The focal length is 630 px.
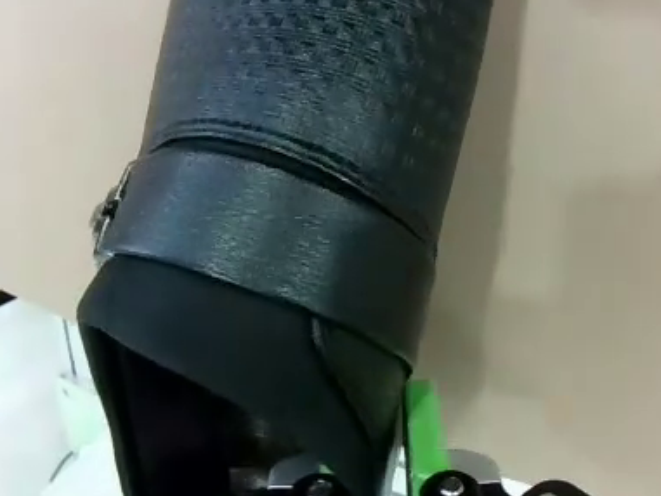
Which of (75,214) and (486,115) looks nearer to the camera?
(486,115)

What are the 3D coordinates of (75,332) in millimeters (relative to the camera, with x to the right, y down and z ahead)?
(-237, 78, 551)

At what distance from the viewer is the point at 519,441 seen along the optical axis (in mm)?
199

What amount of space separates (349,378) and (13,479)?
0.664m

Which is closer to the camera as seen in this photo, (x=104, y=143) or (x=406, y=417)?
(x=406, y=417)

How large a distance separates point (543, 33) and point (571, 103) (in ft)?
0.065

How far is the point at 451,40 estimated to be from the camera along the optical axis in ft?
0.382

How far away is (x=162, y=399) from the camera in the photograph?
5.02 inches

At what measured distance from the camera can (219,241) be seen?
0.101 metres

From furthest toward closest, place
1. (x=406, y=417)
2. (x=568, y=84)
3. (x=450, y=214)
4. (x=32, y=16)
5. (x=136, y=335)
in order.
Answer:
(x=32, y=16)
(x=450, y=214)
(x=568, y=84)
(x=406, y=417)
(x=136, y=335)

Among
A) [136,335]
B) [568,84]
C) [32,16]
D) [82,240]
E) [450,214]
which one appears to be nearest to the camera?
[136,335]

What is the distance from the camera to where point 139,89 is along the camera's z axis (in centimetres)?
22.5

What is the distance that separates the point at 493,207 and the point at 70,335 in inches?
19.33

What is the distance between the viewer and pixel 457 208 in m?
0.182

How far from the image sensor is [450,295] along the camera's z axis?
0.634 ft

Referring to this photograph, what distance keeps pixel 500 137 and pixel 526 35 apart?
29 mm

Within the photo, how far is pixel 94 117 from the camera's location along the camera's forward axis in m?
0.242

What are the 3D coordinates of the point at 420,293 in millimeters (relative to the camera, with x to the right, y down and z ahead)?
(17, 9, 118)

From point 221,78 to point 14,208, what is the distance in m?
0.232

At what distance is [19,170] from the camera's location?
282 mm

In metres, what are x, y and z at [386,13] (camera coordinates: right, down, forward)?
(0.010, -0.043, 0.109)

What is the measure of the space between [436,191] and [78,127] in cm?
18.5

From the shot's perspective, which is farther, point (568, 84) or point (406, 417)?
point (568, 84)
